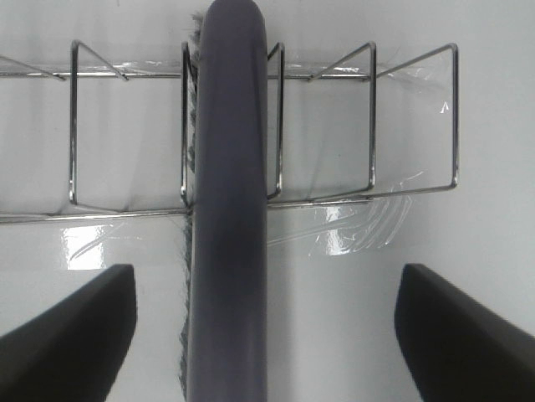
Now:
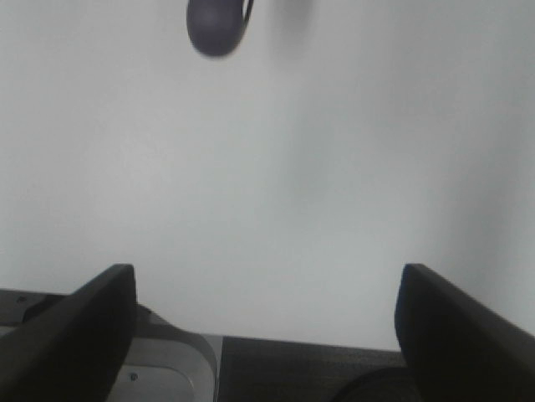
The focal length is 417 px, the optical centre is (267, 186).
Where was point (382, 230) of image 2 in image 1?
out of view
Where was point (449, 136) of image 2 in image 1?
out of view
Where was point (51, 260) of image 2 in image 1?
out of view
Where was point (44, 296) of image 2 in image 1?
out of view
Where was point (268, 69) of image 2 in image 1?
out of view
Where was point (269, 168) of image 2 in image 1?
out of view
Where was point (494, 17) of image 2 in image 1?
out of view
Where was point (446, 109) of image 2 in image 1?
out of view
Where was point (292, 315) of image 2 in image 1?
out of view
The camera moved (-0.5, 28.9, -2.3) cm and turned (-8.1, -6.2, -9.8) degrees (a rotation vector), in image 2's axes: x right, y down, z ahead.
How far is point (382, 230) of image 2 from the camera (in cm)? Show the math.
In image 1: out of view, so can't triangulate
Estimated depth ≈ 33.9 cm
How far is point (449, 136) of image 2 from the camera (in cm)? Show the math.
In image 1: out of view, so can't triangulate
Estimated depth ≈ 32.9 cm
